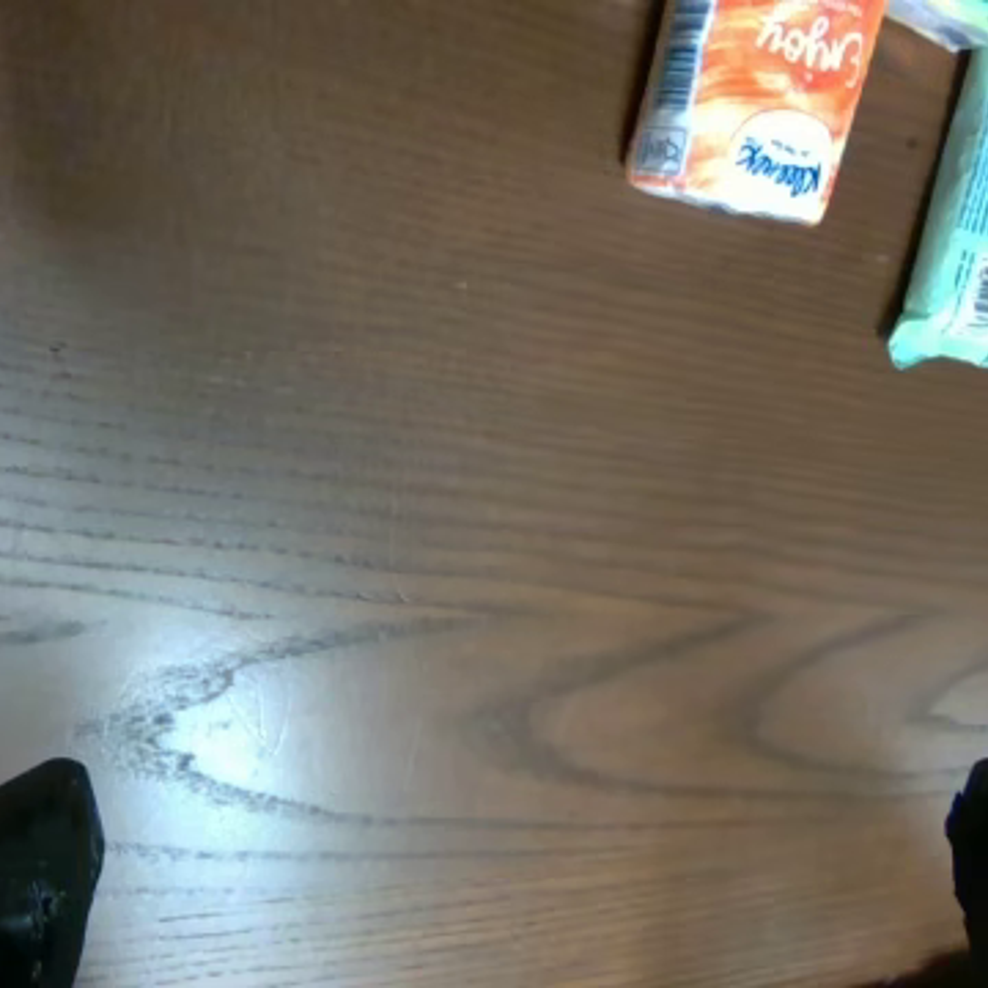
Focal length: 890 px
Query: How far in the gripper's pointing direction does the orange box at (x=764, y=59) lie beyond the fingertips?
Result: About 17.2 cm along the axis.
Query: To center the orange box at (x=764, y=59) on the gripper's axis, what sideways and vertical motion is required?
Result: You'd move 6.1 cm to the right and 7.3 cm up.
